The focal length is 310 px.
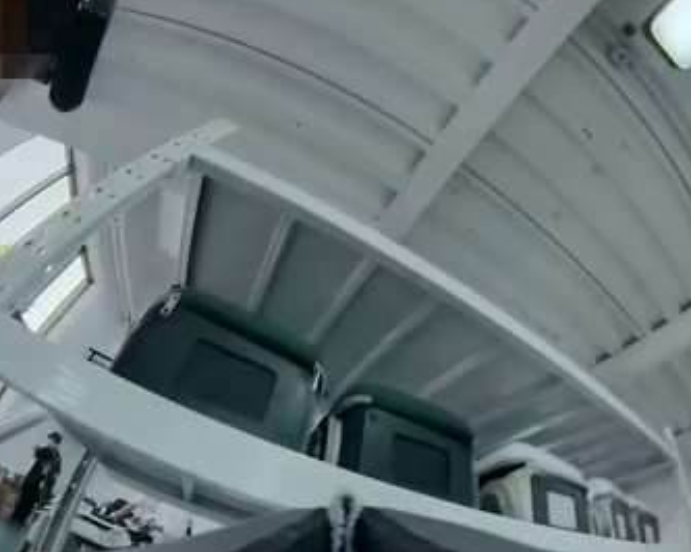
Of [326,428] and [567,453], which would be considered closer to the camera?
[326,428]

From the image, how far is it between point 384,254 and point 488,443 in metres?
0.864

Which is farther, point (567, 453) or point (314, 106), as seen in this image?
point (314, 106)

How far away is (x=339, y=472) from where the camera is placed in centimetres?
25.4

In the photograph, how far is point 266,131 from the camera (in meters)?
1.527

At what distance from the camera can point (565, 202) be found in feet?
4.660

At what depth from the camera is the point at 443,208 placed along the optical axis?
160.8cm

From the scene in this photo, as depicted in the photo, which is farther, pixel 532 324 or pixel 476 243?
pixel 532 324

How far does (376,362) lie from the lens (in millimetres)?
799

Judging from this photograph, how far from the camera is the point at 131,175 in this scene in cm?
40.0

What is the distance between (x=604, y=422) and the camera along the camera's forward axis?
0.738 m

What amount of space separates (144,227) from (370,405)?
582.2 cm

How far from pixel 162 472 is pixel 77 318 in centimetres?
689.1

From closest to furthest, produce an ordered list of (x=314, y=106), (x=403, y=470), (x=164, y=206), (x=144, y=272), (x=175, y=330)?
(x=175, y=330) < (x=403, y=470) < (x=314, y=106) < (x=164, y=206) < (x=144, y=272)

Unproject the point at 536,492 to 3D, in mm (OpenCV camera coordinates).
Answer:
(409, 435, 491)

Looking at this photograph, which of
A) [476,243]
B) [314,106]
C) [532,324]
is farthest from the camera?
[532,324]

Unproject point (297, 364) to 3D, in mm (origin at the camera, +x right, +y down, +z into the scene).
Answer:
(-71, 128, 443)

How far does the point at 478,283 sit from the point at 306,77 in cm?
142.0

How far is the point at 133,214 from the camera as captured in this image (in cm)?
485.2

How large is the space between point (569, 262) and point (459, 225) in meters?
0.693

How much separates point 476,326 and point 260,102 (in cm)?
141.7

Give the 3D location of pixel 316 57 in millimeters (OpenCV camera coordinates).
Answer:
(-124, -960, 1288)

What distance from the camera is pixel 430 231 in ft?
5.557
